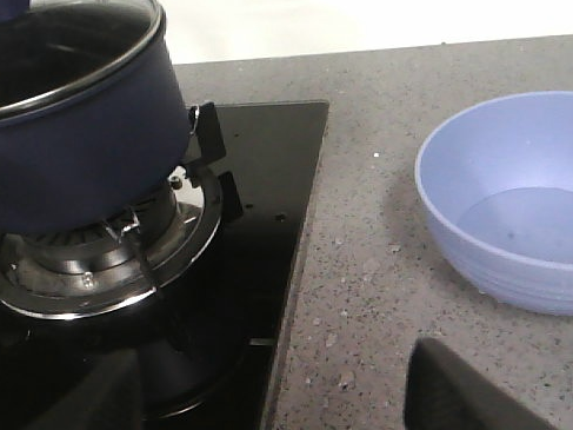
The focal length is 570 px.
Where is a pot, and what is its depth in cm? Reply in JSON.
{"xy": [45, 117], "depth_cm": 28.8}
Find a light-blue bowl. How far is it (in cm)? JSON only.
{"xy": [532, 179], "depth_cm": 38.6}
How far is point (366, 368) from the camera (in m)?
0.318
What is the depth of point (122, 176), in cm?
32.9
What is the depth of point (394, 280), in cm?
35.9
